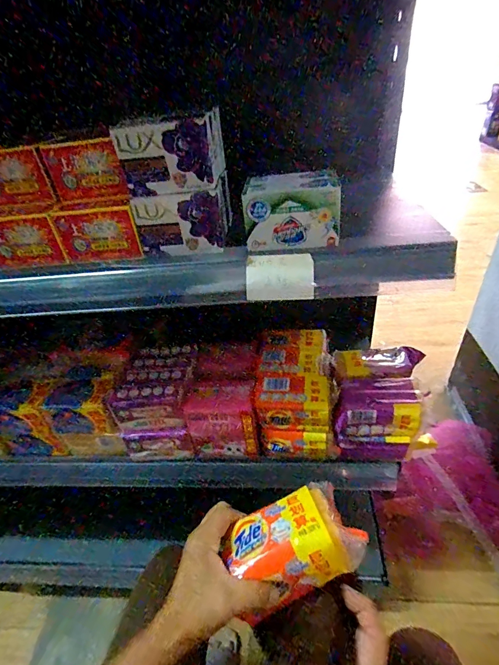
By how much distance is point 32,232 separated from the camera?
0.40 meters

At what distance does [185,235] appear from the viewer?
1.260ft

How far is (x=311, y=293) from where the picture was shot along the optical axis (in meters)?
0.38

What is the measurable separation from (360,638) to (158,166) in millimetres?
476

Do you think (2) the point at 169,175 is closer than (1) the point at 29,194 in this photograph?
Yes

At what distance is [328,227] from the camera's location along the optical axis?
369mm

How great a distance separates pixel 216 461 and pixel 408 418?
1.002 feet

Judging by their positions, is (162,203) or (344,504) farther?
(344,504)

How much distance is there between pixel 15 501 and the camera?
0.77 meters

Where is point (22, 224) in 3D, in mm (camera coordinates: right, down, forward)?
(-243, -115, 389)

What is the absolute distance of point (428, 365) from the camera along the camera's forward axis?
1.37 m

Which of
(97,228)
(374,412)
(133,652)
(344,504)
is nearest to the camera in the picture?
(133,652)

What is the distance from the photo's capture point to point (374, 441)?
54.9 centimetres

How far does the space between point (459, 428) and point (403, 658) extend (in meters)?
0.75

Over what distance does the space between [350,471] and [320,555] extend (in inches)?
10.71

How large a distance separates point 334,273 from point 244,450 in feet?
1.11

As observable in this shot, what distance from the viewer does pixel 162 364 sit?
604 mm

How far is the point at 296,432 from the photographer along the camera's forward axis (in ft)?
1.82

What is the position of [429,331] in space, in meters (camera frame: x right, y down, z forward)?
(0.711, -0.006, 1.442)

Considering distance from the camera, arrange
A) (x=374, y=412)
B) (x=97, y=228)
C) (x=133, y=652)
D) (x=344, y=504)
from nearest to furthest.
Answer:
(x=133, y=652) → (x=97, y=228) → (x=374, y=412) → (x=344, y=504)

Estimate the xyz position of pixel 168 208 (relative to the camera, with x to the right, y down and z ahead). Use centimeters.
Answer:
(-8.3, -12.7, 37.4)

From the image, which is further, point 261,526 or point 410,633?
point 410,633

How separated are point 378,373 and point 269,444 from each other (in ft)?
0.67
